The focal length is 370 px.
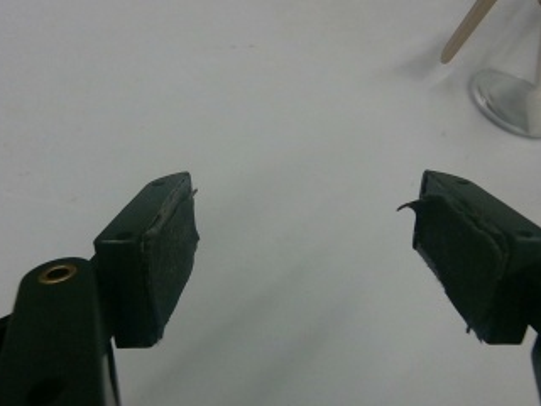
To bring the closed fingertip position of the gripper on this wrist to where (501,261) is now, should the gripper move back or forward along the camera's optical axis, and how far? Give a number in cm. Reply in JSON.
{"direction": "back", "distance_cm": 3.7}

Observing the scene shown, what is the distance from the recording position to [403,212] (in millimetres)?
223

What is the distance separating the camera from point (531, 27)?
24.6 cm

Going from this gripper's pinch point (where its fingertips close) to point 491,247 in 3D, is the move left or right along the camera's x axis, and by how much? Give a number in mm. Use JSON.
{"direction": "right", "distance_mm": 37}

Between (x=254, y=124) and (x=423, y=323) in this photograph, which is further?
(x=254, y=124)

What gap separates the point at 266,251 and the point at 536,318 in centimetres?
14.1

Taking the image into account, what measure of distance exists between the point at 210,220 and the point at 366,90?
6.16 inches

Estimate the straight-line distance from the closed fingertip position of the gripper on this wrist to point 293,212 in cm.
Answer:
10.7

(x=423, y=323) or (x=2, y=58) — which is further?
(x=2, y=58)

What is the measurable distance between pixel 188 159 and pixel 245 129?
4.4cm

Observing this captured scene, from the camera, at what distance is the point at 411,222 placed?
220 millimetres

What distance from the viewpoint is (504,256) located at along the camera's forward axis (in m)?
0.070

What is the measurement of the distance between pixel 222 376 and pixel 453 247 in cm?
12.4

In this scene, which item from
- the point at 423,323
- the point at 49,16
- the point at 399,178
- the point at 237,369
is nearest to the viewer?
the point at 237,369

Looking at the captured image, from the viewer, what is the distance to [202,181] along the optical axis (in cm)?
21.7

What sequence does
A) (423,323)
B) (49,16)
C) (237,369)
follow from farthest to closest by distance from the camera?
(49,16) → (423,323) → (237,369)

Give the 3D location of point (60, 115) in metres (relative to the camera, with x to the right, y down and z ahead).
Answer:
(-0.130, -0.054, 0.229)

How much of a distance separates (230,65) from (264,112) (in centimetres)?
5.0

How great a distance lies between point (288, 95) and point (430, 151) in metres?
0.106

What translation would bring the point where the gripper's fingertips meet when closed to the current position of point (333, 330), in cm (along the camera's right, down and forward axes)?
(2.4, 6.8, 7.5)

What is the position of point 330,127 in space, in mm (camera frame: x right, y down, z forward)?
(41, -51, 250)

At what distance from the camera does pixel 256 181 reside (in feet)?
0.725

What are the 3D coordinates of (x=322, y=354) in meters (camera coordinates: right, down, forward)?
(0.025, 0.073, 0.176)

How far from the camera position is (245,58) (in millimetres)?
274

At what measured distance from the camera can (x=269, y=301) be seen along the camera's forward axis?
0.186 metres

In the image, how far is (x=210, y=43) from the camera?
0.912 feet

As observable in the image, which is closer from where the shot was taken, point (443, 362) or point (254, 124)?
point (443, 362)
